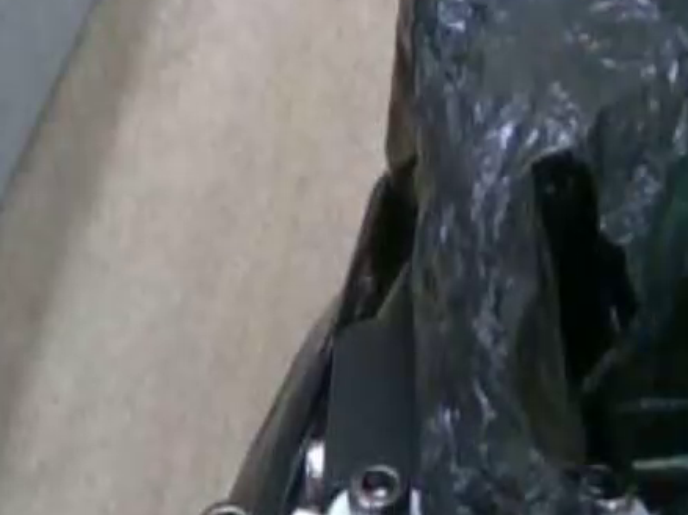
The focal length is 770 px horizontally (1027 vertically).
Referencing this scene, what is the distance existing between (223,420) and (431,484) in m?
0.39

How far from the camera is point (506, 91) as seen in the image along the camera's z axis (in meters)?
0.10

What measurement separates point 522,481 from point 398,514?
0.02 metres

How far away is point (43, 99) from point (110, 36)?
63 millimetres

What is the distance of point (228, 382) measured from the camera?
1.564ft

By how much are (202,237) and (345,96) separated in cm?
12.4

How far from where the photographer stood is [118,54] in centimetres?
58.9

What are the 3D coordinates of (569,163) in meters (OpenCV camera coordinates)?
(0.030, -0.009, 0.100)

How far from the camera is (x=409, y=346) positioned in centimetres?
11.4

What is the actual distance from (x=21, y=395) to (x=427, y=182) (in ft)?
1.47

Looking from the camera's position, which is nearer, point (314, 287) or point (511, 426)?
point (511, 426)

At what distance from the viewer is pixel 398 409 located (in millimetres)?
107

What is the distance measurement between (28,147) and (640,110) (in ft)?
1.77

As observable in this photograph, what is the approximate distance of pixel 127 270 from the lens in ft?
1.70

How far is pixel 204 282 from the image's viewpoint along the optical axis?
0.51m

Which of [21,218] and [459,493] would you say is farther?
[21,218]

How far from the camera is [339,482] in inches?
3.98

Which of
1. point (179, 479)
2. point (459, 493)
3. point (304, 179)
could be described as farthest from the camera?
point (304, 179)

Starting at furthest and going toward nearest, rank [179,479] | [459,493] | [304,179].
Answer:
[304,179], [179,479], [459,493]

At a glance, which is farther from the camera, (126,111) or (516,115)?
(126,111)

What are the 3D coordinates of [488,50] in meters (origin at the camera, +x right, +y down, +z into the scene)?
(0.021, -0.022, 0.109)

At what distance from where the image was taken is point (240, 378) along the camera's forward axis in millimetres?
476

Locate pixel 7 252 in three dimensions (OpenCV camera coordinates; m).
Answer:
(-0.231, -0.002, 0.537)
